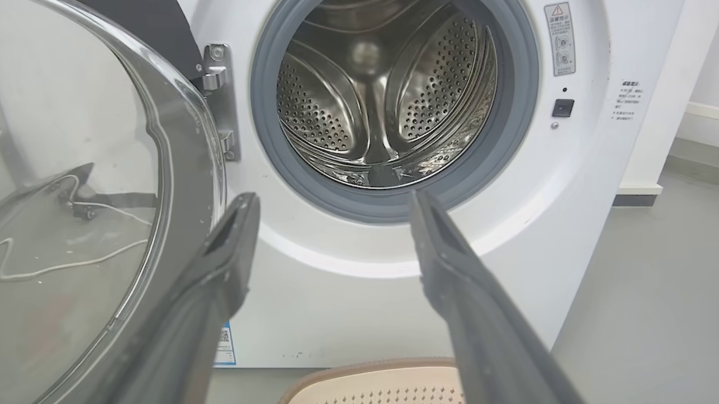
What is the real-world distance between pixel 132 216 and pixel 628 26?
0.532m

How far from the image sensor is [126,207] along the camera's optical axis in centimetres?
30.8

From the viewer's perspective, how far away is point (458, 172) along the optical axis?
0.525 meters

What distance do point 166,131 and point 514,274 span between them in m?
0.495

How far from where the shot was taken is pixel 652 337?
0.789 metres

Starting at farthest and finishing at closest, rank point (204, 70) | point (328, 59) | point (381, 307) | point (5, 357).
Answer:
point (328, 59) → point (381, 307) → point (204, 70) → point (5, 357)

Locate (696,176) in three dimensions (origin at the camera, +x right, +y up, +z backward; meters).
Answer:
(1.273, 0.095, -1.453)

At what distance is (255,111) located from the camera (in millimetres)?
451

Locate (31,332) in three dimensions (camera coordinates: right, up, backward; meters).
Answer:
(-0.232, -0.093, -0.258)

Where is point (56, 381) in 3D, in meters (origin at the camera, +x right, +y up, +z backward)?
(-0.233, -0.139, -0.283)

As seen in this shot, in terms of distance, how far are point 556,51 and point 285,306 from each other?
49.6 centimetres

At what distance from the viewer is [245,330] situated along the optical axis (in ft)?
1.987

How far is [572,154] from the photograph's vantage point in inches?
19.43

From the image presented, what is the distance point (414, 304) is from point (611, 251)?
2.404 feet

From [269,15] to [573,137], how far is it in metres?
0.397

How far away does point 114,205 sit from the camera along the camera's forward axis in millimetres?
296

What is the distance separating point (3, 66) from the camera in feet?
0.672

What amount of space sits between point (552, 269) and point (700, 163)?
4.429ft

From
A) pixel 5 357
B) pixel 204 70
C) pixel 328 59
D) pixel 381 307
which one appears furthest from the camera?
pixel 328 59

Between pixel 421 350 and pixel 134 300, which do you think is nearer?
pixel 134 300

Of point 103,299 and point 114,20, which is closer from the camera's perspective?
point 114,20

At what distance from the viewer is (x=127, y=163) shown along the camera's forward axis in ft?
0.969
